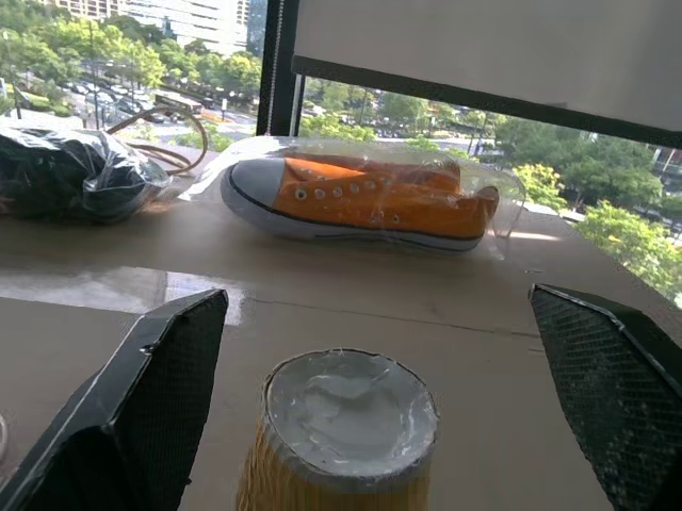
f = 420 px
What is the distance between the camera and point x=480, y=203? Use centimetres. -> 39 cm
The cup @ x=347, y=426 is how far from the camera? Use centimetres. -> 11 cm
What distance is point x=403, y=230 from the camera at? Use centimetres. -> 39 cm
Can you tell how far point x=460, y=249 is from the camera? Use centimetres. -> 41 cm
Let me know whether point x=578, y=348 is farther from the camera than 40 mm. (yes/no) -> yes
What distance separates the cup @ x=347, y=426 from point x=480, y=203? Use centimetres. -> 32 cm
